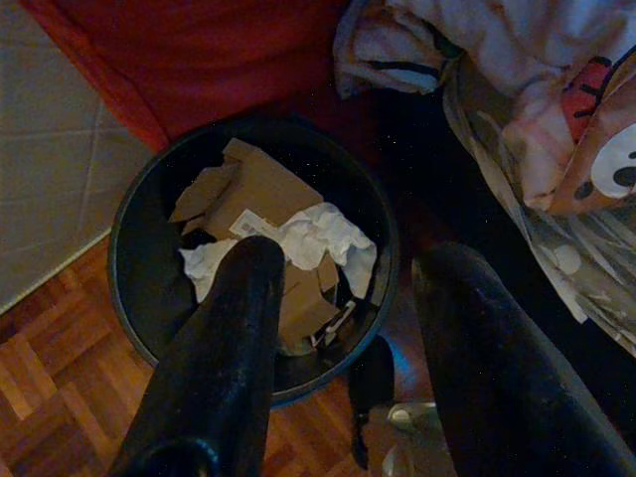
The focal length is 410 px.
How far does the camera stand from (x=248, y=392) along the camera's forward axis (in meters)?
0.059

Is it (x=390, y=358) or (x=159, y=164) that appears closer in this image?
(x=159, y=164)

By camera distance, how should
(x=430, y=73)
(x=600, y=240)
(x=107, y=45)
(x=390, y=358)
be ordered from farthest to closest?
(x=390, y=358), (x=430, y=73), (x=600, y=240), (x=107, y=45)

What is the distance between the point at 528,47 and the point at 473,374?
0.253m

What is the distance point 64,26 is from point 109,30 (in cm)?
2.1

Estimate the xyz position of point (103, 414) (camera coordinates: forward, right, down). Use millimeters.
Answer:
(593, -320, 263)

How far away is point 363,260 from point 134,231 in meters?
0.213

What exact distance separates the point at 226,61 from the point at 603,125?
23.6 centimetres

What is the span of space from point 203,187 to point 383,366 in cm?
35.0

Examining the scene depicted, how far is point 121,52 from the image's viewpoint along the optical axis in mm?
233

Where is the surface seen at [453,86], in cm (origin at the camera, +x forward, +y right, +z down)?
(37.3, 12.7, -14.3)

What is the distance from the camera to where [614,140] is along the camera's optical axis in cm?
20.9

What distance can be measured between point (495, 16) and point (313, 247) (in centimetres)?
23.3

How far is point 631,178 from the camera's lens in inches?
8.60

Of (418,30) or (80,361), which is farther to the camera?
(80,361)

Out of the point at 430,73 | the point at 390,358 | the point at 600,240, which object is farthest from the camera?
the point at 390,358

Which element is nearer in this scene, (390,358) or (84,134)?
(84,134)

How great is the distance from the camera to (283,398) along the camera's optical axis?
1.057 ft

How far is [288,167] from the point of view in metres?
0.411

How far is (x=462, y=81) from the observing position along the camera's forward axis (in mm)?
359

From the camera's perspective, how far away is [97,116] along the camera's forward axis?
1.340 feet

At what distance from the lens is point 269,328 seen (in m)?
0.074

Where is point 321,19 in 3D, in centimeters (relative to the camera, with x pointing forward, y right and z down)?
(30.4, 0.2, -16.8)
